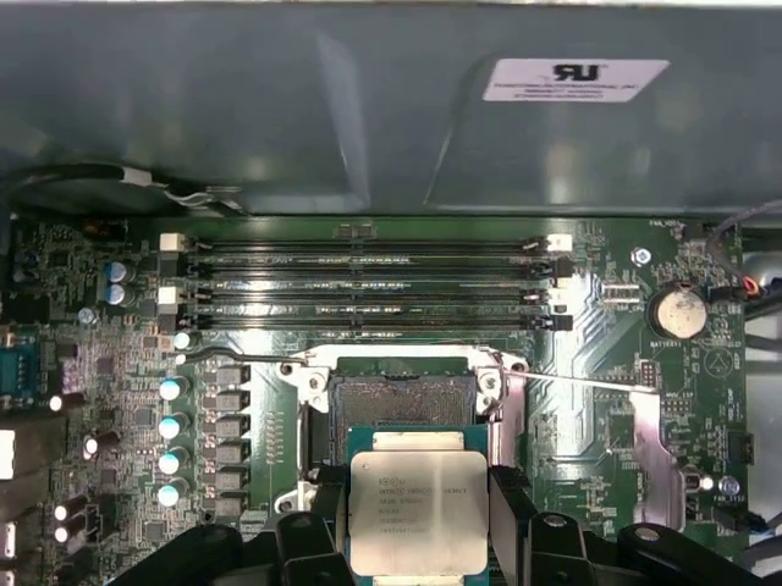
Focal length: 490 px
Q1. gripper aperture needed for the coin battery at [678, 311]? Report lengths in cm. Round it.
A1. roughly 2cm

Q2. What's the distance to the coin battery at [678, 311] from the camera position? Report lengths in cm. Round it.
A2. roughly 19cm

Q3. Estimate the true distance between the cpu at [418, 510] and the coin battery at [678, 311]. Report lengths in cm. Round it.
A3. roughly 13cm

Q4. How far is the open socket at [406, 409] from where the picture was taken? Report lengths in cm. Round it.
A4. roughly 19cm

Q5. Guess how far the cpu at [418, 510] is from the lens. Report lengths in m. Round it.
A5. roughly 0.15m

